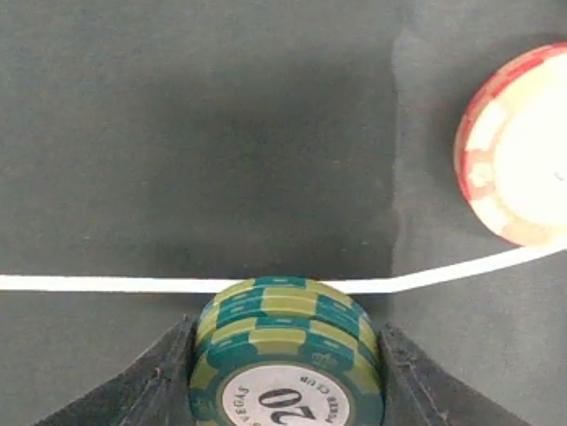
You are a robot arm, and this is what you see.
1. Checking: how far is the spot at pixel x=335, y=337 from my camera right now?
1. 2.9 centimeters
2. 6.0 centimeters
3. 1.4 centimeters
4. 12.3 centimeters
4
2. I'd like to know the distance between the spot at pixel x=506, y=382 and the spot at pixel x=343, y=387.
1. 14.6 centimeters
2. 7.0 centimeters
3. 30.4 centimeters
2
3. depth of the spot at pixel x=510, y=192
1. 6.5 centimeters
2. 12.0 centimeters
2
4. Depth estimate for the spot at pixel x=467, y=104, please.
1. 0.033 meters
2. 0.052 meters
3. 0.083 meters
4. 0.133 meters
4
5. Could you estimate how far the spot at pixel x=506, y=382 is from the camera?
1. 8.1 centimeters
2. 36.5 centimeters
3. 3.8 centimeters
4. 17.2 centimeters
4
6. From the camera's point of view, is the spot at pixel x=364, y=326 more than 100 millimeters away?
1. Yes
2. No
1
